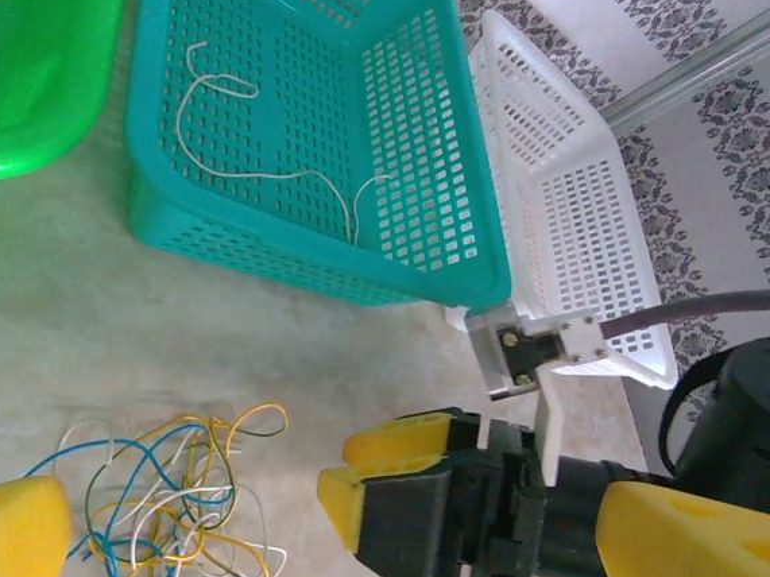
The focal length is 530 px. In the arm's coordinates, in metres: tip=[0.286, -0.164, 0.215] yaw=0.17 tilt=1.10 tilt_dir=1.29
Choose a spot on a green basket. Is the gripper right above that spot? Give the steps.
Green basket: at (10, 62)
Where the gripper would land: (35, 550)
Error right in the image: about -0.074 m
Error up in the image: about 0.230 m
Image right, in the arm's axes = (cos(yaw), sin(yaw)) = (cos(0.17), sin(0.17)) = (0.986, 0.169)
Image up, in the arm's axes = (-sin(yaw), cos(yaw)) = (-0.169, 0.986)
Move = error right * image right + error up * image up = -0.074 * (0.986, 0.169) + 0.230 * (-0.169, 0.986) = (-0.112, 0.214) m
Goal = tip + move = (0.286, -0.164) + (-0.112, 0.214) = (0.174, 0.050) m
Distance to move = sqrt((-0.112)^2 + 0.214^2) = 0.242 m
Lined up (within 0.02 m)? 0.242 >= 0.02, so no
